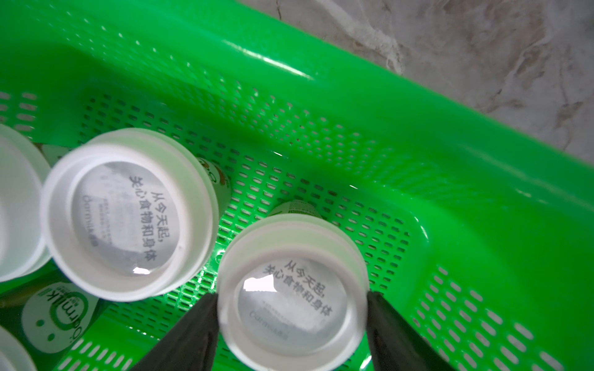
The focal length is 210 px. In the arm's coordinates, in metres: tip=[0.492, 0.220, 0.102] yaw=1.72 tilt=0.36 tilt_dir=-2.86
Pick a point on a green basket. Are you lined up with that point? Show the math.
Green basket: at (201, 85)
Going straight down, the gripper lands at: (293, 303)
Offset right in the image ≈ -0.048 m
Offset up in the image ≈ 0.095 m
Image right, in the arm's axes = (cos(yaw), sin(yaw)) = (cos(1.72), sin(1.72)) = (-0.149, 0.989)
Image up, in the arm's axes = (-sin(yaw), cos(yaw)) = (-0.989, -0.149)
Move = offset right × image right + offset up × image up = -0.048 × (-0.149, 0.989) + 0.095 × (-0.989, -0.149) = (-0.087, -0.062) m
New position = tip + move = (0.492, 0.220) + (-0.087, -0.062) = (0.405, 0.158) m
Length of the move = √((-0.087)² + (-0.062)²) = 0.107 m
Lined up (within 0.02 m)? 0.107 ≥ 0.02, so no
